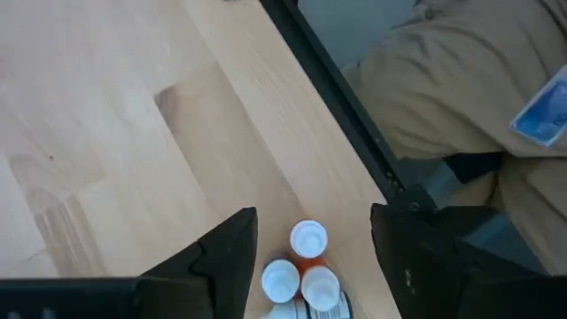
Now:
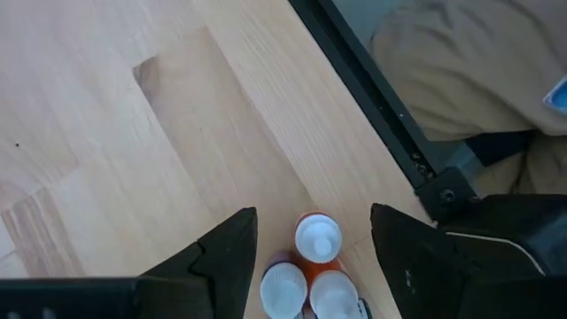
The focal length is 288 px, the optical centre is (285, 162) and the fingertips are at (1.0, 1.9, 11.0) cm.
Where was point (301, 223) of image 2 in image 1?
[295, 226]
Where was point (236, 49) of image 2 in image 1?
[242, 80]
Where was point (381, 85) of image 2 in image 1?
[361, 115]
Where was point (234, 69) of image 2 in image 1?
[240, 97]
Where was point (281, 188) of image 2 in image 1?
[277, 198]
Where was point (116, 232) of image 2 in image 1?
[136, 235]
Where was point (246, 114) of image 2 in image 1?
[249, 135]
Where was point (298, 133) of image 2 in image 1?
[292, 152]
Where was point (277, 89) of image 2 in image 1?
[275, 115]
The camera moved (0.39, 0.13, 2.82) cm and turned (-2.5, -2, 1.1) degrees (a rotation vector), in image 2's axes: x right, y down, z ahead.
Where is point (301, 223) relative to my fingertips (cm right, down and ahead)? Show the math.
In image 1: (295, 226)
Lens distortion: small
With the camera's turn undone = (295, 226) rotated by (2.5, 2, -1.1) degrees = (306, 213)
Shift in y = 213 - 223 = -10 px
Pixels from centre = 213 - 162 = 51 px
Depth = (focal length × move down - pixels from centre × move ahead) / shift = (288 × 0.13 - 51 × 2.82) / (-10) = (37.44 - 143.82) / (-10) = -106.38 / (-10) = 10.6 cm
Right of the camera = (x - centre x) × depth / focal length = (301 - 285) × 10.6 / 288 = 0.6 cm
Down from the camera = (y - centre y) × depth / focal length = (223 - 162) × 10.6 / 288 = 2.2 cm
Offset = (right, down, depth) - fingertips = (0.6, 2.2, 10.6) - (1.0, 1.9, 11.0) = (-0.4, 0.3, -0.4) cm
Between the fingers? yes
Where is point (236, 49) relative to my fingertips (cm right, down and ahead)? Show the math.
In image 1: (242, 80)
Lens distortion: small, but the point shifts too little to triangulate reliably
Estimated depth ≈ 14.7 cm
Right of the camera = (x - centre x) × depth / focal length = (236 - 285) × 14.7 / 288 = -2.5 cm
Down from the camera = (y - centre y) × depth / focal length = (49 - 162) × 14.7 / 288 = -5.8 cm
Offset = (right, down, depth) - fingertips = (-2.5, -5.8, 14.7) - (1.0, 1.9, 11.0) = (-3.5, -7.7, 3.7) cm
Between the fingers? no
